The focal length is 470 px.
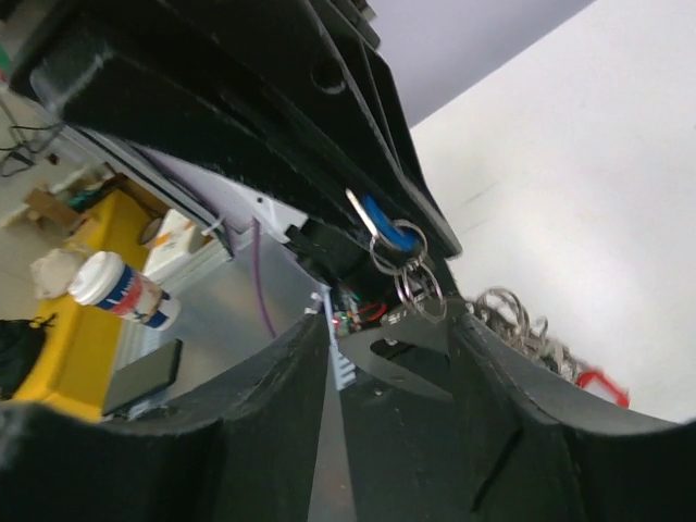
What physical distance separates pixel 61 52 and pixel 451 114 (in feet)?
2.06

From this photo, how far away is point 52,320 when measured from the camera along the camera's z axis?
2.43 metres

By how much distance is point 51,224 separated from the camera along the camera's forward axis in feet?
9.98

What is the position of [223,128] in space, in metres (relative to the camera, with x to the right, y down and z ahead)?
(-0.030, -0.033, 0.119)

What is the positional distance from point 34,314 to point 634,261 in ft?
9.88

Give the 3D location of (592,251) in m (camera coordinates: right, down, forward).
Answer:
(0.226, -0.009, 0.414)

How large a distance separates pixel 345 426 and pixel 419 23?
54.9 cm

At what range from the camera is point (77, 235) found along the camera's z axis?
303.7cm

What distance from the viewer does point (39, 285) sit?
260.3 cm

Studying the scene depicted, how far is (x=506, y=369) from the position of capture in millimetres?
92

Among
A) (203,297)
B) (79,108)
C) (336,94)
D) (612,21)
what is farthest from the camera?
(203,297)

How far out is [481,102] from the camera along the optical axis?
641 millimetres

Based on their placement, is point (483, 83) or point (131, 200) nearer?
point (483, 83)

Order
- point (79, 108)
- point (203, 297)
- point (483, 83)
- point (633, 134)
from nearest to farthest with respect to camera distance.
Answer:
point (79, 108) < point (633, 134) < point (483, 83) < point (203, 297)

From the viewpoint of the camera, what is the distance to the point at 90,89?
0.10 meters

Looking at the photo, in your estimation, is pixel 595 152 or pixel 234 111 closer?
pixel 234 111

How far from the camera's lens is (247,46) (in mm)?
107

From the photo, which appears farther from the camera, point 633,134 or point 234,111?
point 633,134

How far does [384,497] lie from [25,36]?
16.27 inches

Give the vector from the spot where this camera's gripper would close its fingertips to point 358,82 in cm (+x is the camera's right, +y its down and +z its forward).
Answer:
(-0.9, -7.9, 0.9)

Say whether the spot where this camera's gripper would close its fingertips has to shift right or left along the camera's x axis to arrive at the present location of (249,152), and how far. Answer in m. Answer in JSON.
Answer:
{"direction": "left", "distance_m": 0.039}

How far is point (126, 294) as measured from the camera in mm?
768

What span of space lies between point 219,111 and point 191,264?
0.85m

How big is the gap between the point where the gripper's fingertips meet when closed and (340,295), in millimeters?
422

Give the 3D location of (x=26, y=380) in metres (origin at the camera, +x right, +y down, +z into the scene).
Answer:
(-1.404, 0.524, 2.183)

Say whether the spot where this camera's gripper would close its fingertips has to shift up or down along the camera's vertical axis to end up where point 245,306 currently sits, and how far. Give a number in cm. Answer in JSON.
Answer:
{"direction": "down", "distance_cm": 4.9}

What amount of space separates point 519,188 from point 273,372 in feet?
1.56
